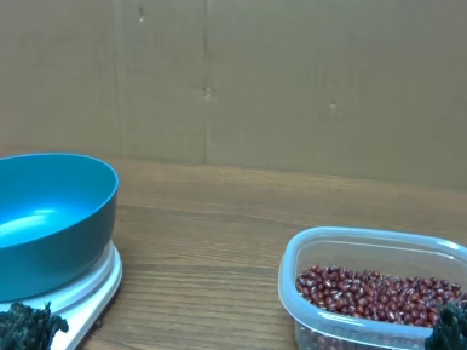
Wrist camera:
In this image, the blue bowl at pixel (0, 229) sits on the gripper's left.
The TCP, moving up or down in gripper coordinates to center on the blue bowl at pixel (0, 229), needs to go 123 millimetres down.
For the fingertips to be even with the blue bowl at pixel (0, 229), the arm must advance 250 millimetres.
